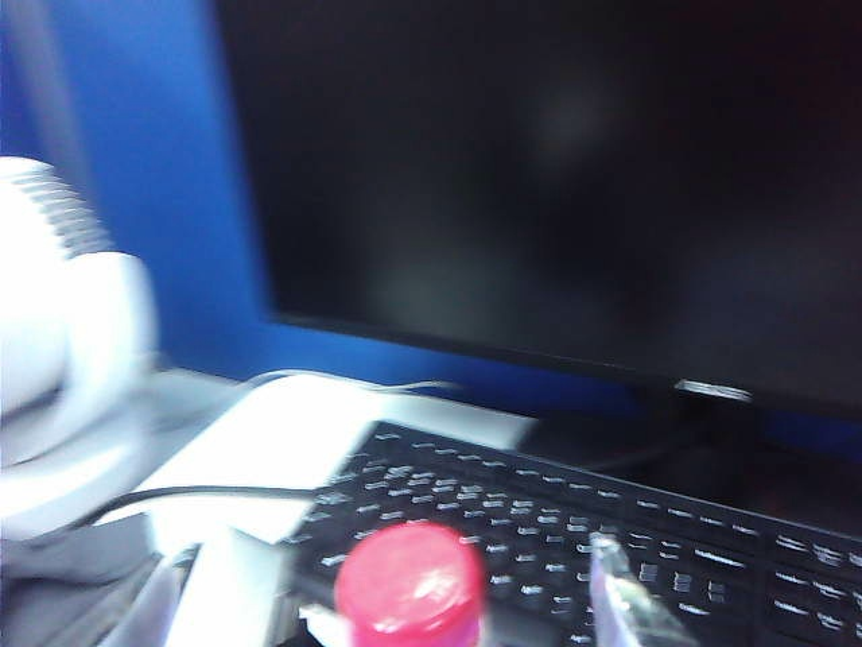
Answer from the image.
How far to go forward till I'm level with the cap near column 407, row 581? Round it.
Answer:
Approximately 3 cm.
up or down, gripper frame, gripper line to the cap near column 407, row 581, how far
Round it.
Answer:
5 cm down.
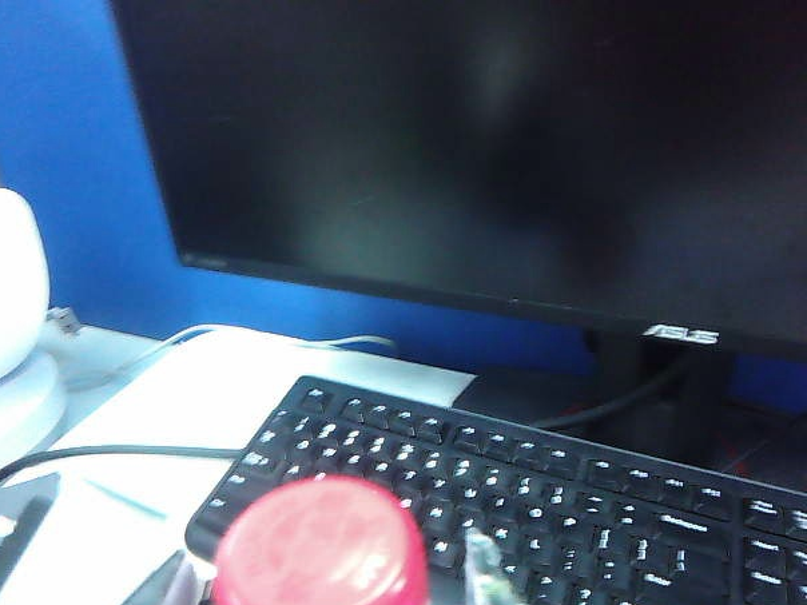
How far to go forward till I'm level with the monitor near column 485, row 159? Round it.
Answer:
Approximately 23 cm.
